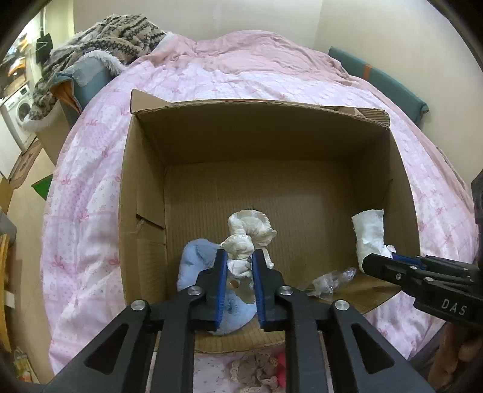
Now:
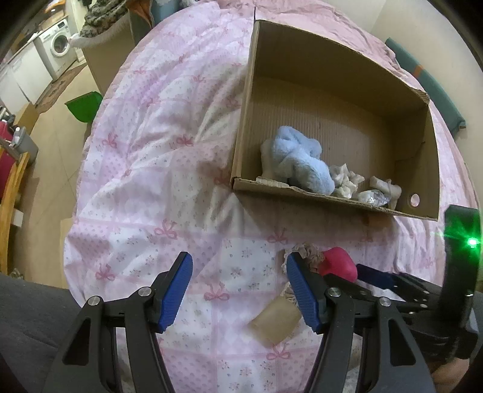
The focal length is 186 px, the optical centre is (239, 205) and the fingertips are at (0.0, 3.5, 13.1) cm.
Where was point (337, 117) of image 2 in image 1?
[275, 188]
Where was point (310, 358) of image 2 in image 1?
out of view
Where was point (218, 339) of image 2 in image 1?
out of view
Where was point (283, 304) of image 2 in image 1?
out of view
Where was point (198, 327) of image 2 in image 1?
out of view
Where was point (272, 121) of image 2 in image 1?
[194, 223]
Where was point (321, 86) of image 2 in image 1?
[247, 154]
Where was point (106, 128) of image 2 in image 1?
[51, 250]
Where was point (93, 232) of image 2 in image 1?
[67, 353]
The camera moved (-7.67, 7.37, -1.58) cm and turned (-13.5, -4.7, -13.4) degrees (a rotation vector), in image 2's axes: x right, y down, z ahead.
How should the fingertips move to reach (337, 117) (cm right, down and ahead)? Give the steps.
In image 1: (275, 188)
Lens distortion: too large to triangulate
Depth: about 23.3 cm
Right of the camera: about 15.0 cm
Down from the camera: about -13.5 cm
Offset = (right, down, depth) - fingertips = (15.0, -13.5, 23.3) - (0.0, 3.5, 13.1) = (15.0, -17.0, 10.2) cm
If I closed now, would that point be between the fingertips? no
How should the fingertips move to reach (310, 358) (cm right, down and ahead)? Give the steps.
In image 1: out of view, so can't triangulate
Depth: about 13.7 cm
Right of the camera: about 7.5 cm
Down from the camera: about 16.1 cm
Offset = (right, down, depth) - fingertips = (7.5, 16.1, 13.7) - (0.0, 3.5, 13.1) = (7.5, 12.6, 0.6) cm
If I closed now, would that point be between the fingertips? no
